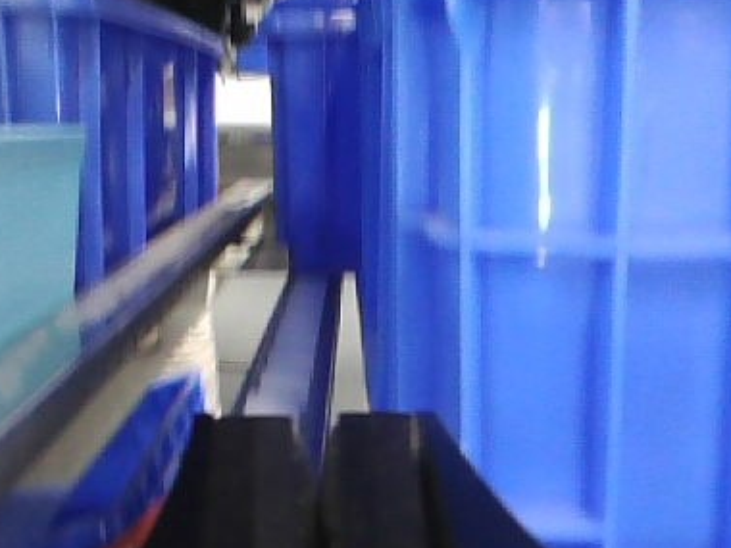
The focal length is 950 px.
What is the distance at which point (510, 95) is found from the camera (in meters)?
0.195

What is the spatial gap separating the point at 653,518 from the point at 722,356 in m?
0.039

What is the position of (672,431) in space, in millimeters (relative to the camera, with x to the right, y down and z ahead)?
(65, 33, 210)

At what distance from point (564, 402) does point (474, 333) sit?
0.025 meters

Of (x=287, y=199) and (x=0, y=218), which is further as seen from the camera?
(x=287, y=199)

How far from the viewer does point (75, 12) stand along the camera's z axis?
1.563 ft

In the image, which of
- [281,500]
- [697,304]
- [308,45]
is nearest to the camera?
[281,500]

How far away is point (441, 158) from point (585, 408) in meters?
0.062

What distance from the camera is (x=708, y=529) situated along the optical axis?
0.217 meters

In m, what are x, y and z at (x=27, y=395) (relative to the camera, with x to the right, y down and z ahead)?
(-0.108, 0.039, 0.303)

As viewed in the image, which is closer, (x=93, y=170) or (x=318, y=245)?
(x=93, y=170)

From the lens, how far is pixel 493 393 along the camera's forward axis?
0.687ft

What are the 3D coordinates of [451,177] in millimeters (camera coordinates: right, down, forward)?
(18, -21, 203)

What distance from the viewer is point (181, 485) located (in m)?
0.102

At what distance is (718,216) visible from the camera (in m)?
0.199

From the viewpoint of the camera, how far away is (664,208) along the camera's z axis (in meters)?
0.198

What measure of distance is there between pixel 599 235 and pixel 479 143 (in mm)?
31

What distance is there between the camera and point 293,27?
623mm

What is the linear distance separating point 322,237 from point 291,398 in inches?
10.52

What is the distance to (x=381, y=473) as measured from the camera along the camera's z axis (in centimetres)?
10.5

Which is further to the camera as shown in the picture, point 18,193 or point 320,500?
point 18,193

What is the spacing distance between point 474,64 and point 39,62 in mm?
337

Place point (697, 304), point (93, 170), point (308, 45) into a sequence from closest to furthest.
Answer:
point (697, 304) → point (93, 170) → point (308, 45)
